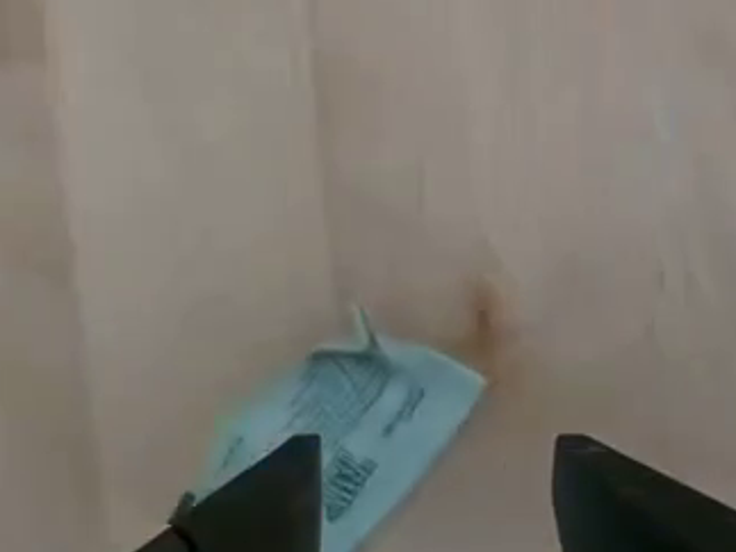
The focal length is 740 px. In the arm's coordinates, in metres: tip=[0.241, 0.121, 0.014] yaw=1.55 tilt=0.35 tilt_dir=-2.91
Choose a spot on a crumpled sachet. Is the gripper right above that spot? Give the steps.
Crumpled sachet: at (340, 429)
Spot straight below the gripper: (436, 434)
Error right in the image ≈ -0.018 m
Error up in the image ≈ 0.001 m
Image right, in the arm's axes = (cos(yaw), sin(yaw)) = (cos(1.55), sin(1.55)) = (0.021, 1.000)
Image up, in the arm's axes = (-sin(yaw), cos(yaw)) = (-1.000, 0.021)
Move = error right * image right + error up * image up = -0.018 * (0.021, 1.000) + 0.001 * (-1.000, 0.021) = (-0.001, -0.018) m
Target = tip + move = (0.241, 0.121) + (-0.001, -0.018) = (0.240, 0.103) m
Distance to move = sqrt((-0.001)^2 + (-0.018)^2) = 0.018 m
Lined up (within 0.02 m)? 0.018 < 0.02, so yes
